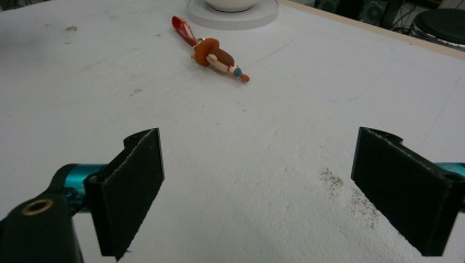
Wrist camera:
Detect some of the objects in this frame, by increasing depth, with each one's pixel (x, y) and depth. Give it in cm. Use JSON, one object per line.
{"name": "brown toy figurine", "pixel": [207, 52], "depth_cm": 28.6}
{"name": "white round base", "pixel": [200, 12], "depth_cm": 40.0}
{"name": "black round stool", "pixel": [445, 26], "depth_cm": 81.2}

